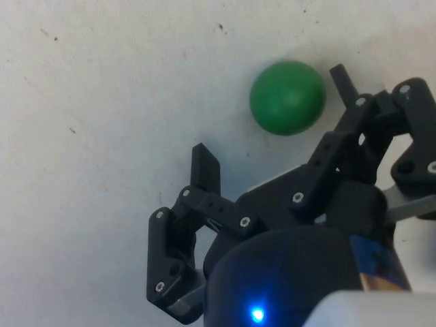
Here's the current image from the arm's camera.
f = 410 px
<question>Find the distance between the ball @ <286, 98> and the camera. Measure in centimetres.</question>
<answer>22.1 centimetres.</answer>
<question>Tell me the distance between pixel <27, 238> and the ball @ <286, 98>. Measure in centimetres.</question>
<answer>26.6 centimetres.</answer>
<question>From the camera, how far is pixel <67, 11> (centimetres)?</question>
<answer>23.4 centimetres.</answer>
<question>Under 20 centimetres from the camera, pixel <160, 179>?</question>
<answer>Nope.</answer>
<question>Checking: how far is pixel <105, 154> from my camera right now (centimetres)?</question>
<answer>30.0 centimetres.</answer>
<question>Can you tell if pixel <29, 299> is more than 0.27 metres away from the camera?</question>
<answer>Yep.</answer>
